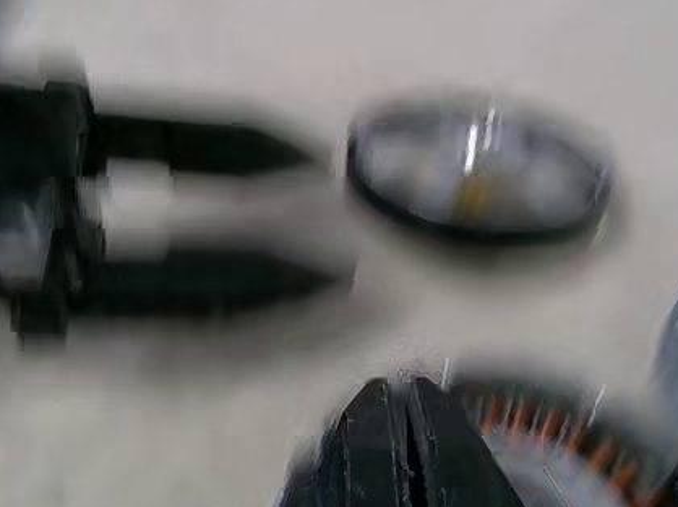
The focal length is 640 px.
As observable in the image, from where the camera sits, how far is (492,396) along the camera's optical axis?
0.460ft

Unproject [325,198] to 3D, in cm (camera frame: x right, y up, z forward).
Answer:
(-0.5, 2.0, 23.6)

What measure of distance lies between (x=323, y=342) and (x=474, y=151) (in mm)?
88

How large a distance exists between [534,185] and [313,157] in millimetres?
72

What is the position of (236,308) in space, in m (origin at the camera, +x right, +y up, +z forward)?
(-0.026, -0.014, 0.161)

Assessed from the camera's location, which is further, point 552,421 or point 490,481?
point 552,421

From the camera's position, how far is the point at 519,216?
198 millimetres

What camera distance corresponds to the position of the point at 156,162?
203 millimetres

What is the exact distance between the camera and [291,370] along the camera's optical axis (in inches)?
7.12

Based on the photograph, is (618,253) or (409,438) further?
(618,253)

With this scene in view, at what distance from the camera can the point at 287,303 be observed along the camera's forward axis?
0.550ft

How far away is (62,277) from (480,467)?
0.107 m

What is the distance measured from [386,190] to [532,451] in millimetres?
106

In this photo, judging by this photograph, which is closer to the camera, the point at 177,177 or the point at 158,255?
the point at 158,255

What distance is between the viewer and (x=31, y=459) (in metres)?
0.170

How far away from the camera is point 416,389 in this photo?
0.088m

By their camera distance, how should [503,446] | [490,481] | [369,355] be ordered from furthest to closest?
[369,355] > [503,446] > [490,481]

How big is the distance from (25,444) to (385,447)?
13.8 cm

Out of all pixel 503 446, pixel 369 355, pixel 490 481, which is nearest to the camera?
pixel 490 481

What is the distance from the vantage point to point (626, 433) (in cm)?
12.9

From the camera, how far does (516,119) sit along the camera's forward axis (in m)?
0.234

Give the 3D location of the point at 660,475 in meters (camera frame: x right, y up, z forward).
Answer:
(0.063, -0.043, 0.122)

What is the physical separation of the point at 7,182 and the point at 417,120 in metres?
0.143
